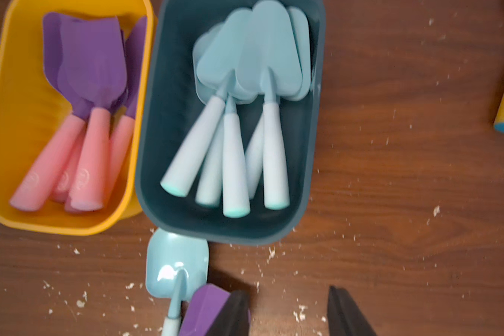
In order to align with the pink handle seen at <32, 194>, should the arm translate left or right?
left
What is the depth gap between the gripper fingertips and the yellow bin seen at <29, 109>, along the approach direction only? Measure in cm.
It's 21.7 centimetres.
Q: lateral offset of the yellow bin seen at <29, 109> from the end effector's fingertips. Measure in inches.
Should be 11.4 inches left.
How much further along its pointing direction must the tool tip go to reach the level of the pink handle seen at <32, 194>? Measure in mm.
About 149 millimetres, forward only.
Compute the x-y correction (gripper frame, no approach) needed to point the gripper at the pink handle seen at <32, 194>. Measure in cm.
Shift 25.3 centimetres left and 5.3 centimetres down.
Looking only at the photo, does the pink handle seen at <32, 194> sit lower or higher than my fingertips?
In the photo, the pink handle seen at <32, 194> appears higher than the fingertips.
